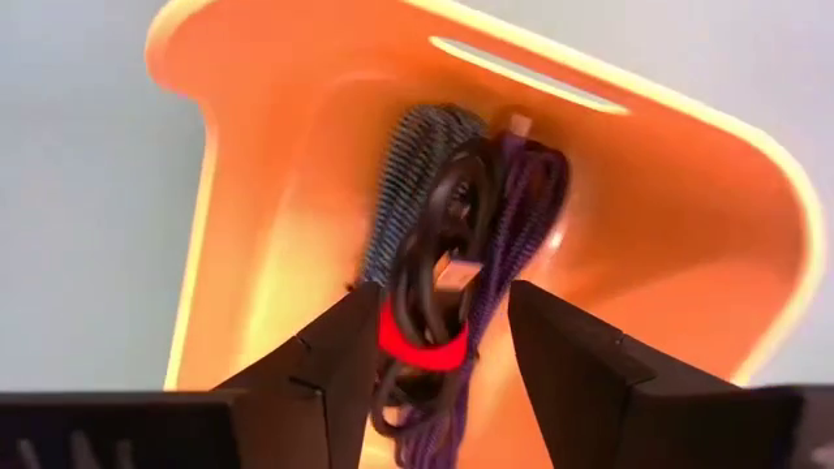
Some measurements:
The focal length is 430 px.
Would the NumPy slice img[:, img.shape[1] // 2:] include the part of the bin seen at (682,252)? yes
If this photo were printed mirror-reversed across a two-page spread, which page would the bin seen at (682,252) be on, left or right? left
